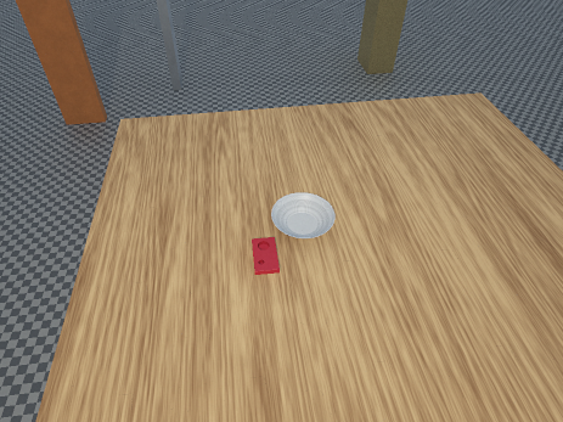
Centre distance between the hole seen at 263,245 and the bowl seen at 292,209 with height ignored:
9 centimeters
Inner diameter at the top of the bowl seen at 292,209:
11 centimeters
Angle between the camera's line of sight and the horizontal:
46 degrees
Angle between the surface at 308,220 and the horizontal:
2 degrees
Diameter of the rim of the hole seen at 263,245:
2 centimeters
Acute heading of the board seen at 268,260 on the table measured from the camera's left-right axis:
83 degrees
